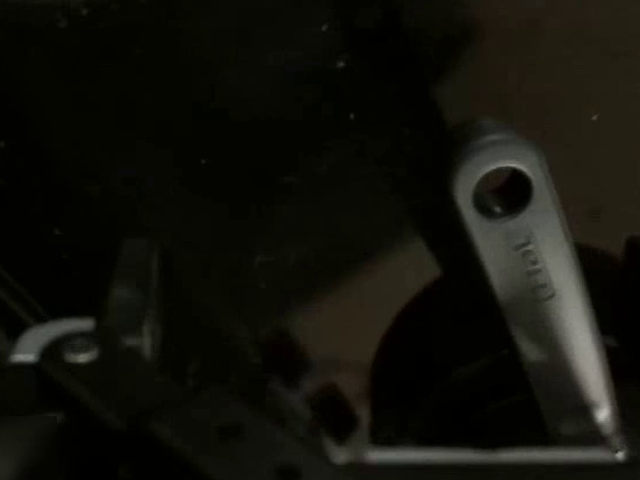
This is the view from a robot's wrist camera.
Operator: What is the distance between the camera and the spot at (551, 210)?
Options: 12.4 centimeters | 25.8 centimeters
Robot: 25.8 centimeters
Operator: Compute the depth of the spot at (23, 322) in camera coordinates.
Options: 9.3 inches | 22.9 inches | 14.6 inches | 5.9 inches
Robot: 14.6 inches
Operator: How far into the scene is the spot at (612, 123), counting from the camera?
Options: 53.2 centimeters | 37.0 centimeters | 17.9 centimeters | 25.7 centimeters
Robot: 37.0 centimeters
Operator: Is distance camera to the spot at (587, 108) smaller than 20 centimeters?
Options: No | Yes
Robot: No
